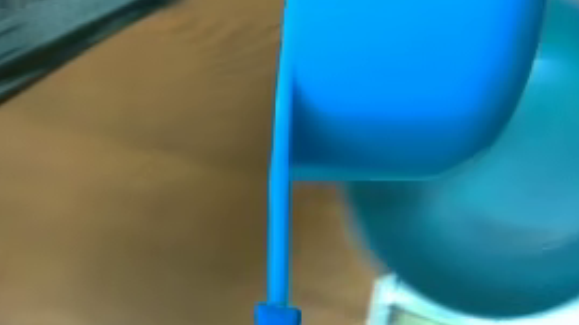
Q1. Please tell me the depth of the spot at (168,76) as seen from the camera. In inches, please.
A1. The spot at (168,76) sits about 24 inches away.

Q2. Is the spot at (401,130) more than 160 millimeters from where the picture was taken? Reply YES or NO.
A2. NO.

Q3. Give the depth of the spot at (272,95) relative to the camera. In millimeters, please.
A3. Looks like 550 millimeters.

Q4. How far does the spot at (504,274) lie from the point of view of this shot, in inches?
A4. Looks like 15 inches.

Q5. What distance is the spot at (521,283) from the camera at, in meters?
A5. Looks like 0.37 meters.

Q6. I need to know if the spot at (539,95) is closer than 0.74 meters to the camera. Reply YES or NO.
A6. YES.

